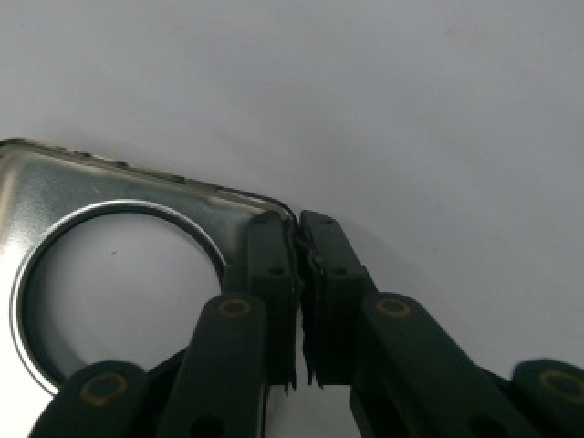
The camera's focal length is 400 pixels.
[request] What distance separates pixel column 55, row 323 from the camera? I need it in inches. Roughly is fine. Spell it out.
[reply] Four inches.
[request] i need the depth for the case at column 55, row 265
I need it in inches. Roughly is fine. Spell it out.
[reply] Four inches.
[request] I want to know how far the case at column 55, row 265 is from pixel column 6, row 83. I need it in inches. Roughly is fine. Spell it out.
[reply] Two inches.
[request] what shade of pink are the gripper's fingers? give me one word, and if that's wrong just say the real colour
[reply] black
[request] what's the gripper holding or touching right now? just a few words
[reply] corner of a silver metal piece with a round hole
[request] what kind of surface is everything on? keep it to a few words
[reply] a plain, pale grey-white surface
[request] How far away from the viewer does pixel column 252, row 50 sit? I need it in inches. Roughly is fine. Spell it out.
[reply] Four inches.
